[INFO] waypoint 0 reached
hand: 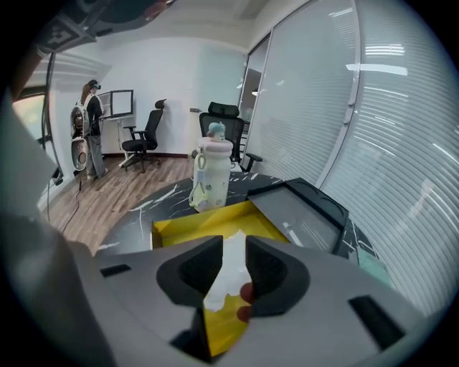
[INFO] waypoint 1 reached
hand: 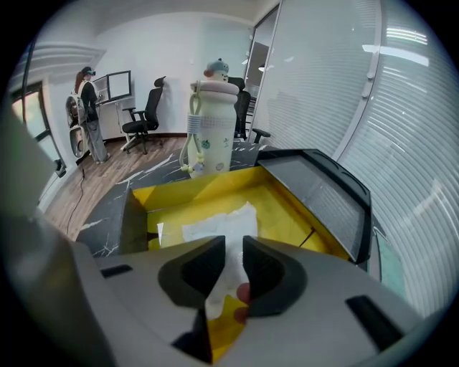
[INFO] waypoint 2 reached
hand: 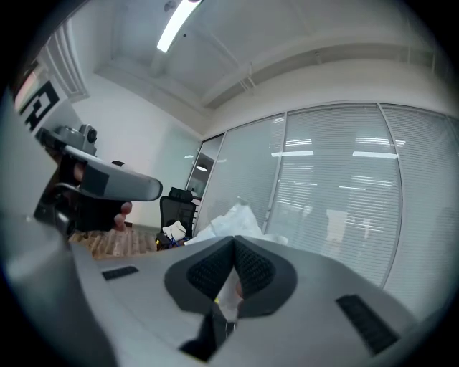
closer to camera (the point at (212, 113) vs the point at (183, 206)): the point at (183, 206)
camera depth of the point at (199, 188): 91.2 inches
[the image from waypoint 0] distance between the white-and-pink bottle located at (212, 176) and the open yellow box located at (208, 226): 4.1 inches
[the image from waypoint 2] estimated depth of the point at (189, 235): 53.2 inches
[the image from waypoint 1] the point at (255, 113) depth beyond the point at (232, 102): 41.3 inches
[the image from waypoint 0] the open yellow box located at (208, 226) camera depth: 8.5 inches
